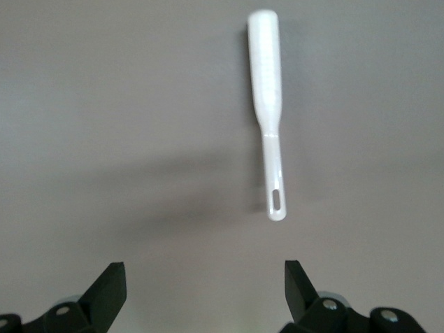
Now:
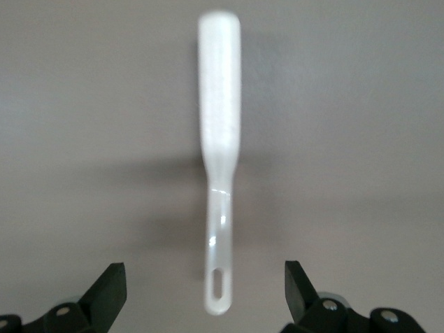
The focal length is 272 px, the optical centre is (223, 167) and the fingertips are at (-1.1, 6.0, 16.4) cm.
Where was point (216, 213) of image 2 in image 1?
[269, 152]
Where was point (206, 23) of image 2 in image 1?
[253, 19]
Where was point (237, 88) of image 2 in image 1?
[278, 63]
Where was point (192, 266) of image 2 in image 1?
[250, 200]
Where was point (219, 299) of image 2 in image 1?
[278, 210]
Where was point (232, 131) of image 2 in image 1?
[276, 94]
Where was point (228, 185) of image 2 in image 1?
[276, 131]
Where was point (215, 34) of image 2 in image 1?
[260, 26]
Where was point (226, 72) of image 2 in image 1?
[269, 52]
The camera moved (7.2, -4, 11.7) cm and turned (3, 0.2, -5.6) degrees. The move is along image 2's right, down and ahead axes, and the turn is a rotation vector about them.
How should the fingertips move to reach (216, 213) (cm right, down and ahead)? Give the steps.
Match in image 1: (269, 152)
Lens distortion: small
With the camera's turn undone = (269, 152) rotated by (-3, -0.2, 5.6) degrees = (269, 171)
Parallax in x = 269 − 216 = 53 px
Pixels from centre = 269 − 223 = 46 px
Depth = (focal length × move right − pixels from centre × move ahead) ÷ parallax = (272 × 7.2 − 46 × 11.7) ÷ 53 = (1958.4 − 538.2) ÷ 53 = 1420.2 ÷ 53 = 26.8 cm
Right of the camera = (x − centre x) × depth ÷ focal length = (216 − 223) × 26.8 ÷ 272 = -0.7 cm
Down from the camera = (y − centre y) × depth ÷ focal length = (213 − 167) × 26.8 ÷ 272 = 4.5 cm
From the fingertips = (right, down, depth) − fingertips = (-0.7, 4.5, 26.8) − (-1.1, 6.0, 16.4) = (0.4, -1.5, 10.4) cm
Between the fingers? no
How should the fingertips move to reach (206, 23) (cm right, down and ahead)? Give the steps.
Match in image 1: (253, 19)
Lens distortion: small
With the camera's turn undone = (253, 19) rotated by (-3, -0.2, 5.6) degrees = (265, 40)
Parallax in x = 265 − 206 = 59 px
Pixels from centre = 265 − 223 = 42 px
Depth = (focal length × move right − pixels from centre × move ahead) ÷ parallax = (272 × 7.2 − 42 × 11.7) ÷ 59 = (1958.4 − 491.4) ÷ 59 = 1467 ÷ 59 = 24.9 cm
Right of the camera = (x − centre x) × depth ÷ focal length = (206 − 223) × 24.9 ÷ 272 = -1.6 cm
Down from the camera = (y − centre y) × depth ÷ focal length = (23 − 167) × 24.9 ÷ 272 = -13.2 cm
From the fingertips = (right, down, depth) − fingertips = (-1.6, -13.2, 24.9) − (-1.1, 6.0, 16.4) = (-0.5, -19.2, 8.5) cm
Between the fingers? no
